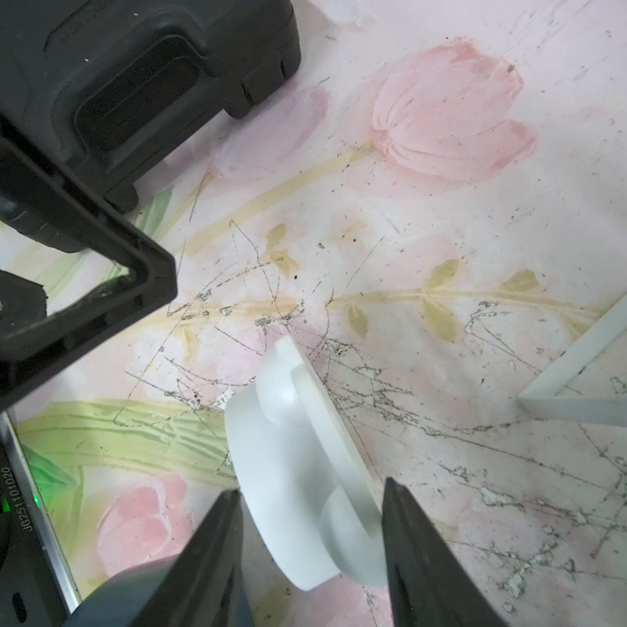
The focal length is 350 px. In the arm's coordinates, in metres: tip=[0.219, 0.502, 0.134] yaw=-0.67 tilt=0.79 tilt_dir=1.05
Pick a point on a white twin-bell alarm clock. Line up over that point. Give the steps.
White twin-bell alarm clock: pixel (294, 462)
Going straight down, the gripper lands at: (320, 492)
Gap right in the image ≈ -0.009 m
Gap up in the image ≈ 0.008 m
Image right, in the arm's axes = (cos(yaw), sin(yaw)) = (cos(-0.67), sin(-0.67)) = (0.784, -0.621)
Image up, in the arm's axes = (-sin(yaw), cos(yaw)) = (0.621, 0.784)
Move = gap right × image right + gap up × image up = -0.009 × (0.784, -0.621) + 0.008 × (0.621, 0.784) = (-0.002, 0.012) m
Target = tip + move = (0.219, 0.502) + (-0.002, 0.012) = (0.217, 0.514) m
Distance to move = √((-0.002)² + 0.012²) = 0.012 m
Lined up to begin with (within 0.02 m)? 0.012 < 0.02, so yes
